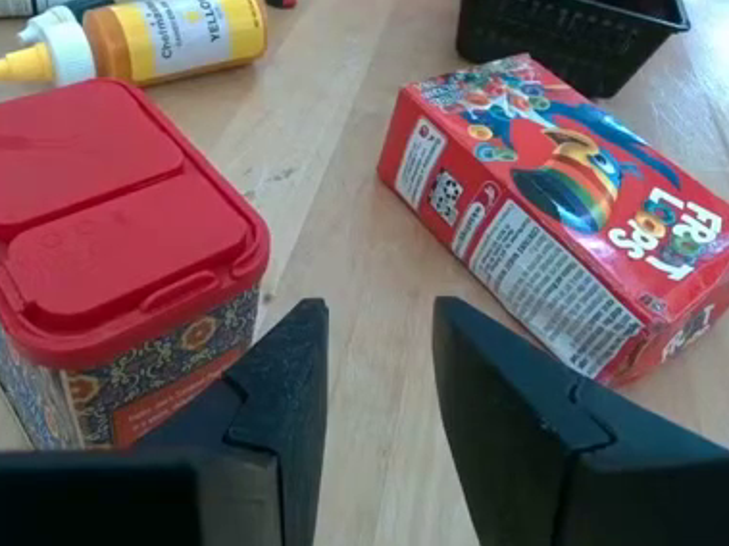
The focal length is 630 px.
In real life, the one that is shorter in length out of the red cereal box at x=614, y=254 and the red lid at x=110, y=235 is the red lid.
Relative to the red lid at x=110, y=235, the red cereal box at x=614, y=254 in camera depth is farther.
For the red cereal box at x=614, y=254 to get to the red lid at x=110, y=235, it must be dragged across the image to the left.
